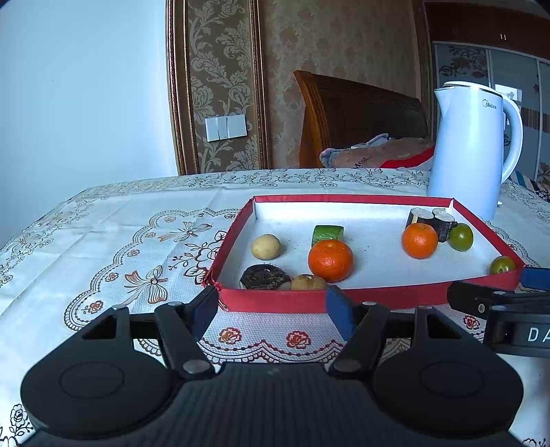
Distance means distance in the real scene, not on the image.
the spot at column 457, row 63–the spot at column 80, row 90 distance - 394.5 centimeters.
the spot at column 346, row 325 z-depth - 10.2 centimeters.
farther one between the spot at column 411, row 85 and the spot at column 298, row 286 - The spot at column 411, row 85.
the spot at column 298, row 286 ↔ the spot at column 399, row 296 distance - 8.4 centimeters.
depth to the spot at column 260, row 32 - 87.7 centimeters.
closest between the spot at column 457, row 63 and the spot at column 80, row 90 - The spot at column 80, row 90.
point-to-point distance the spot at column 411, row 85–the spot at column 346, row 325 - 278.1 centimeters.
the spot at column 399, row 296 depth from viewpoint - 18.7 centimeters.
